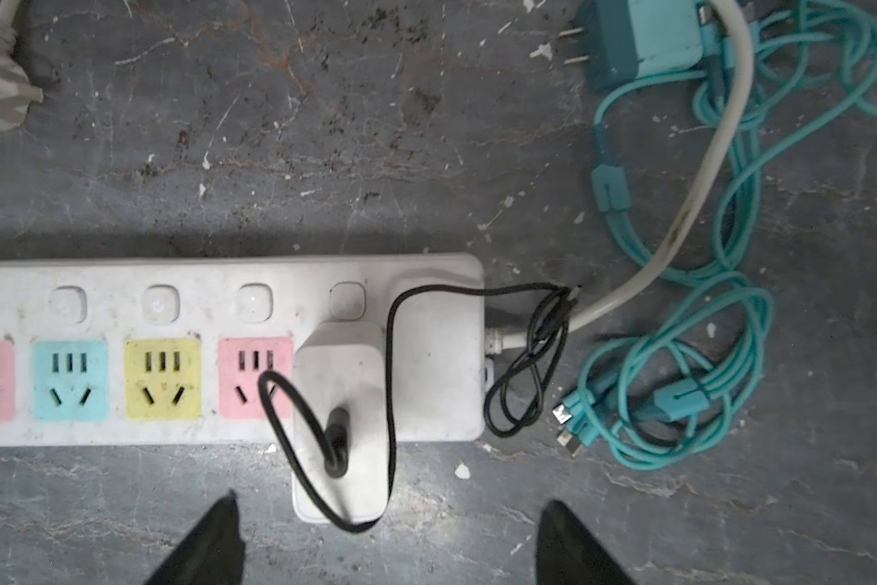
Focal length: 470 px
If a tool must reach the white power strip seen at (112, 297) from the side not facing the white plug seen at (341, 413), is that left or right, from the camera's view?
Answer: left
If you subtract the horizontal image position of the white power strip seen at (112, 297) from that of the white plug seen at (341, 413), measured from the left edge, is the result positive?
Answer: yes
